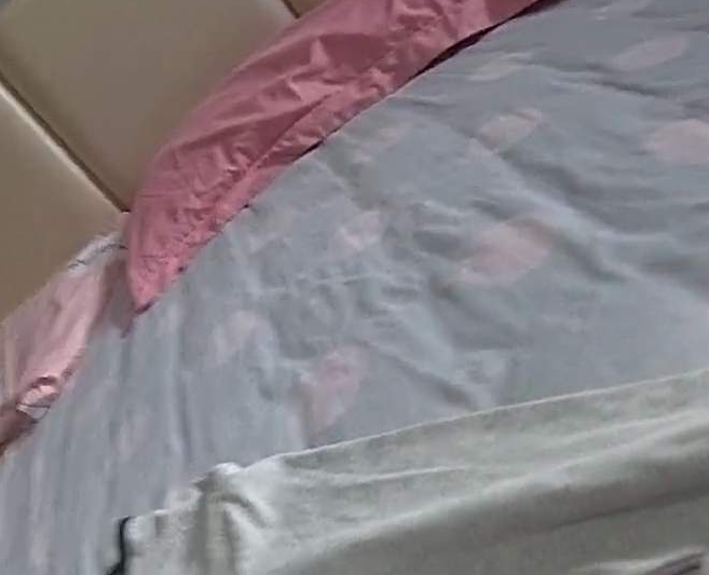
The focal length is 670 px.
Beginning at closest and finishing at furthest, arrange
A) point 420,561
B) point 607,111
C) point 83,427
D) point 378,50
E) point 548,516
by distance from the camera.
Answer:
point 548,516
point 420,561
point 607,111
point 83,427
point 378,50

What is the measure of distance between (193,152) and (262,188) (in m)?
0.131

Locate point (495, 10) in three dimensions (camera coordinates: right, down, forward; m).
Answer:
(0.154, -0.368, 0.800)

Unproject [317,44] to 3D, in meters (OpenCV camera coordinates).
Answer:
(-0.066, -0.329, 0.859)

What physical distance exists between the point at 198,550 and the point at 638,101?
0.455 metres

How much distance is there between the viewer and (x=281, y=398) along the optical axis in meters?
0.471

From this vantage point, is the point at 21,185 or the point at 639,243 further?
the point at 21,185

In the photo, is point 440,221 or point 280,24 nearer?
point 440,221

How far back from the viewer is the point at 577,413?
0.288m

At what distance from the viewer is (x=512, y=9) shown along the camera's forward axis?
792 millimetres

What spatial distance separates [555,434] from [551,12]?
0.635 m

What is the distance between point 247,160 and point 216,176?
4.7cm

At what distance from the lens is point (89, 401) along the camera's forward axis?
779 millimetres

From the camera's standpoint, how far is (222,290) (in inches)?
27.46

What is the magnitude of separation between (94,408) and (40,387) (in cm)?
20.7

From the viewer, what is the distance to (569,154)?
0.467 metres

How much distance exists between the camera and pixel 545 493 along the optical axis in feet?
0.801

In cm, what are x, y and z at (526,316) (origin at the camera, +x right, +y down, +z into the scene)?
(9.6, 1.6, 36.6)

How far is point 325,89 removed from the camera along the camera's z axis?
2.810ft

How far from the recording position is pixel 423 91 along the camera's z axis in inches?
30.31

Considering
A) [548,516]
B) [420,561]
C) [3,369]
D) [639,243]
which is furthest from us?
[3,369]

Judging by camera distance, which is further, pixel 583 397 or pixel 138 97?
pixel 138 97

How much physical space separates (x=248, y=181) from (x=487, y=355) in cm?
58.6
